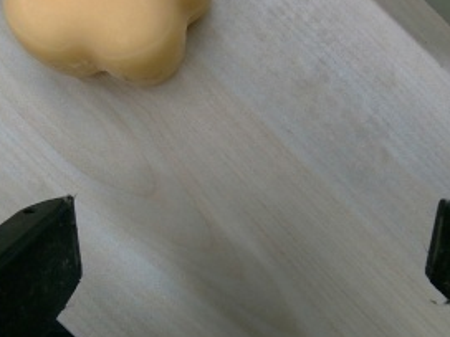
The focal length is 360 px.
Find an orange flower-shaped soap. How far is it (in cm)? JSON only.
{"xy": [91, 30], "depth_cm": 10.2}
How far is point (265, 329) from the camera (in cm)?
13.8
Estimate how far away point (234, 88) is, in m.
0.133
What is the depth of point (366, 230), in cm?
13.6
